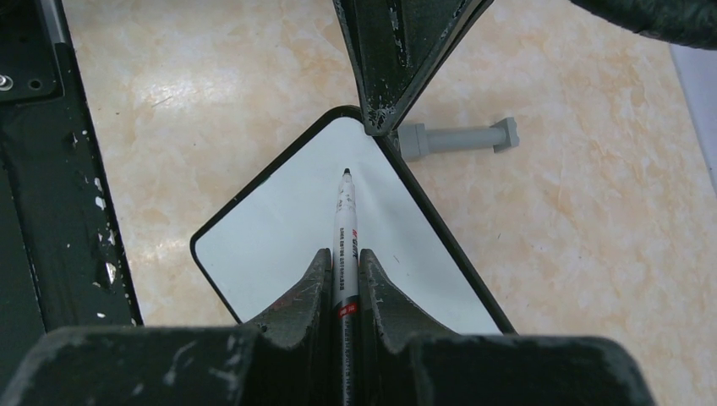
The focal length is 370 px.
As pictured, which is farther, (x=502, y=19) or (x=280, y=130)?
(x=502, y=19)

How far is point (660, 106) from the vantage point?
1.595ft

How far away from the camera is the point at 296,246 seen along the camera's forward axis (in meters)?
0.249

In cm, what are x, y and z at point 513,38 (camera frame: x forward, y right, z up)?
(43.8, 18.7, 20.2)

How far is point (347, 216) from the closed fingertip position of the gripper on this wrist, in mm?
17

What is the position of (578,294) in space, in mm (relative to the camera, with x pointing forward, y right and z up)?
(422, 256, -104)

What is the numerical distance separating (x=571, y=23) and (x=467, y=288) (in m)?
0.439

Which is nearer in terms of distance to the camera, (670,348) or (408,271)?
(408,271)

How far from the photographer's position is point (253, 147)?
35.2cm

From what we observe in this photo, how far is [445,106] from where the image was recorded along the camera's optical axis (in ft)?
1.331

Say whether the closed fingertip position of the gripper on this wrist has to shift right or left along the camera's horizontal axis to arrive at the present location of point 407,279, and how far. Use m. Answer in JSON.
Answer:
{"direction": "right", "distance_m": 0.033}

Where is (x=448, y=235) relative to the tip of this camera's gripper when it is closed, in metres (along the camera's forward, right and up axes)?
(0.046, 0.052, 0.005)

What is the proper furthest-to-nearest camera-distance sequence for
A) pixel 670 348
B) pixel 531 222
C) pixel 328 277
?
pixel 670 348, pixel 531 222, pixel 328 277

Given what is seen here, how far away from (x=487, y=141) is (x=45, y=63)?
1.373 feet

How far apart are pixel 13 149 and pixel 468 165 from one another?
1.387ft

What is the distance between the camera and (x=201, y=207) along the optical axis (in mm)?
335

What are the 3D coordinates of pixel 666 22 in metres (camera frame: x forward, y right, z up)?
(0.070, 0.060, 0.036)

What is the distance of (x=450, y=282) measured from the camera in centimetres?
20.3

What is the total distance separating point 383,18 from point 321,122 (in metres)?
0.071

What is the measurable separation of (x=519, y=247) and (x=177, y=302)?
355 mm

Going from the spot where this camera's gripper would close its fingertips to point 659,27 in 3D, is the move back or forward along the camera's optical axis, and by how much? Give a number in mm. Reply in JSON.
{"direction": "back", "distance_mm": 78}

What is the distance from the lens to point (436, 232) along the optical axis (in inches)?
7.71

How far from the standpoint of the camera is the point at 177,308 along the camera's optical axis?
1.056 ft

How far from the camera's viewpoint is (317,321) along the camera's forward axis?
76 mm

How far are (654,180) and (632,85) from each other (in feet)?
0.420

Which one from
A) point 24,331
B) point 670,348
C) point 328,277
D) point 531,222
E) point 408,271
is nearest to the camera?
point 328,277

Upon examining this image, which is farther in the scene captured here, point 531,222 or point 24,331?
point 531,222
